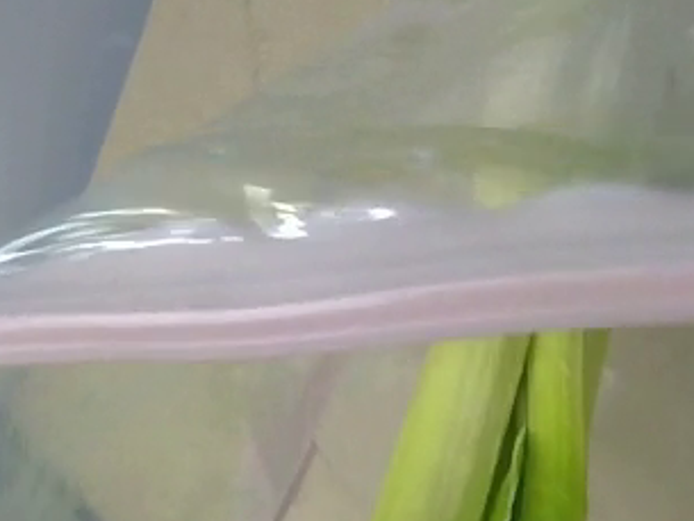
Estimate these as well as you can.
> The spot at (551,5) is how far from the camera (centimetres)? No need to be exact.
37
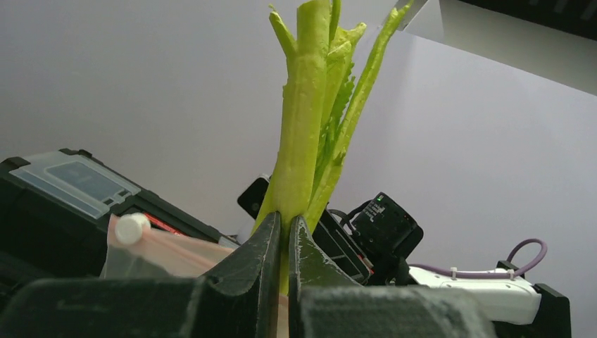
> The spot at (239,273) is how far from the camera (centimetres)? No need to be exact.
8
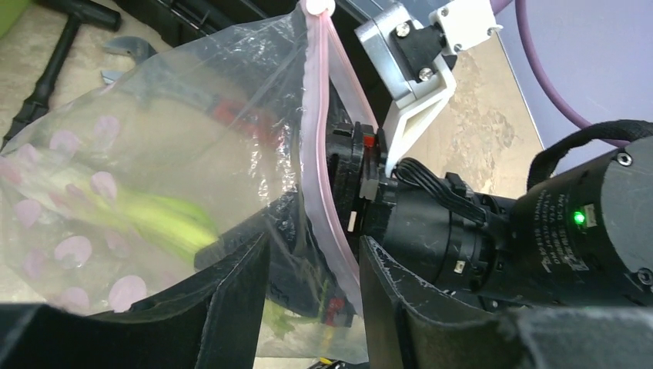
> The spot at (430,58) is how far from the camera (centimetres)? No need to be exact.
14
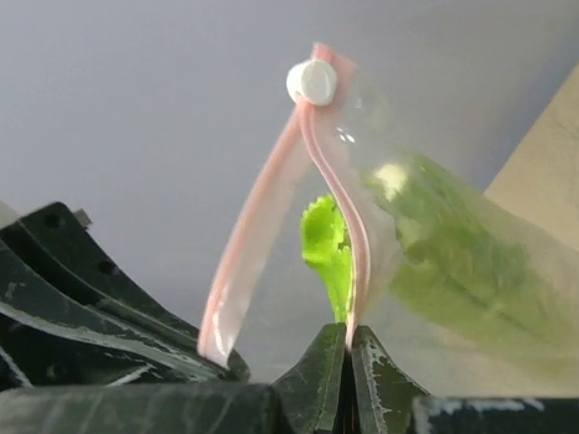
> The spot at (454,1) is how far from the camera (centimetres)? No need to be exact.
54
